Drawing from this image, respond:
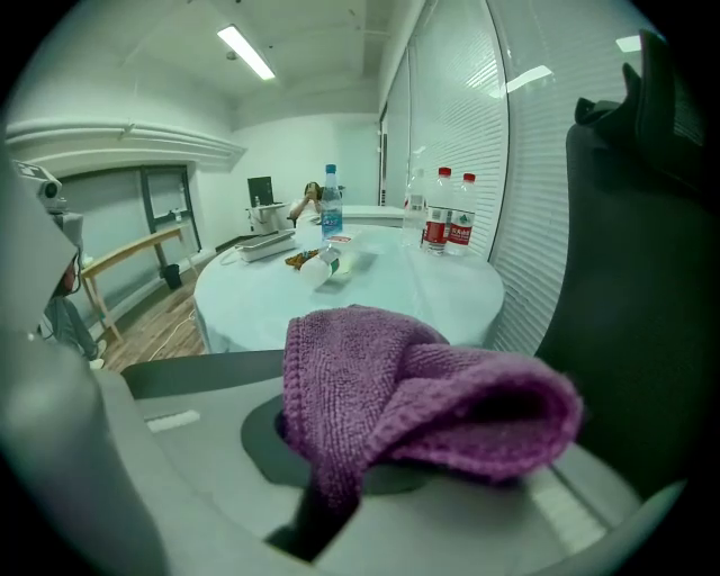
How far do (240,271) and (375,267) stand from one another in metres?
0.291

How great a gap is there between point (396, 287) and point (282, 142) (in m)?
4.020

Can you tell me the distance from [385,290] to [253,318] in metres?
0.196

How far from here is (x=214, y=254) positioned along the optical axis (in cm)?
263.3

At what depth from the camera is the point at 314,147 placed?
2782 mm

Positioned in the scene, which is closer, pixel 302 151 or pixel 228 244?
pixel 302 151

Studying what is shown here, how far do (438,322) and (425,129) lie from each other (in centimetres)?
135.7

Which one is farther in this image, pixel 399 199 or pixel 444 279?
pixel 399 199

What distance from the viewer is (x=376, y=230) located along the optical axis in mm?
707

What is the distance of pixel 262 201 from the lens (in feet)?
8.387

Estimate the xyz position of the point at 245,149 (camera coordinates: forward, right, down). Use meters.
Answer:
(2.665, -2.345, -2.829)

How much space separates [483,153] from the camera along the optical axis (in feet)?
1.504

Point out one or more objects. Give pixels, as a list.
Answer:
- purple cloth (394,395)

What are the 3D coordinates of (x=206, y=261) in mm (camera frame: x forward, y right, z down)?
(2353, -2580, -349)

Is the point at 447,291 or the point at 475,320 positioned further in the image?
the point at 447,291

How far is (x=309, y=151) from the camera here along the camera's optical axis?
280.7cm

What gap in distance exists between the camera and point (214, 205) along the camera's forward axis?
2.642 m

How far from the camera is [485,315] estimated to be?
0.205m
